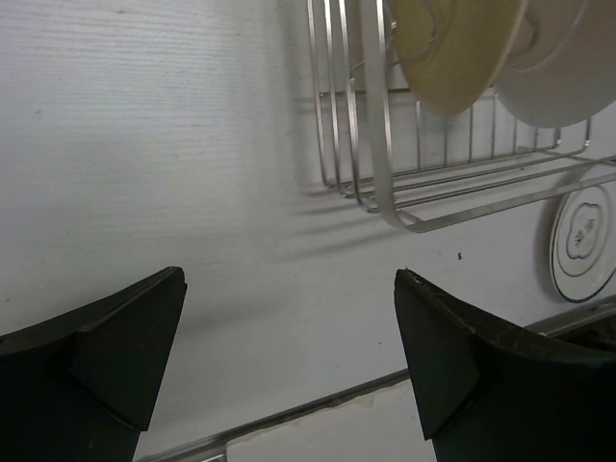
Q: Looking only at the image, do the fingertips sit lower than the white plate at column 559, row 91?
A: Yes
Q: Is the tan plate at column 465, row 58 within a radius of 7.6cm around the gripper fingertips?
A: No
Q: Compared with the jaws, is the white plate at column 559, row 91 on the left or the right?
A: Right
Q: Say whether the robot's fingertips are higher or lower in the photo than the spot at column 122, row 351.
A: Higher
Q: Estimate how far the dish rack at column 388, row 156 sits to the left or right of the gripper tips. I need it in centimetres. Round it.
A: Right 5cm
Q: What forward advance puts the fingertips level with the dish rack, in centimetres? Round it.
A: 6cm
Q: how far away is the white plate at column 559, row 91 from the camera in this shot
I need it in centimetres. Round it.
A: 24cm
